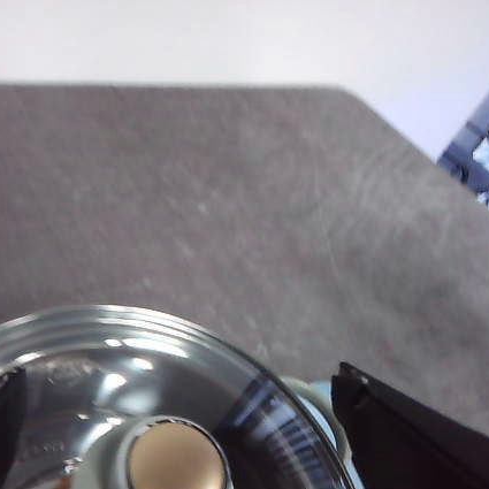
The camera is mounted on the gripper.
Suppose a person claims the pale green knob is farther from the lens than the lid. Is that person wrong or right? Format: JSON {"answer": "wrong"}
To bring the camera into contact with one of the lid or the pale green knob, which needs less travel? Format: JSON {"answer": "the pale green knob"}
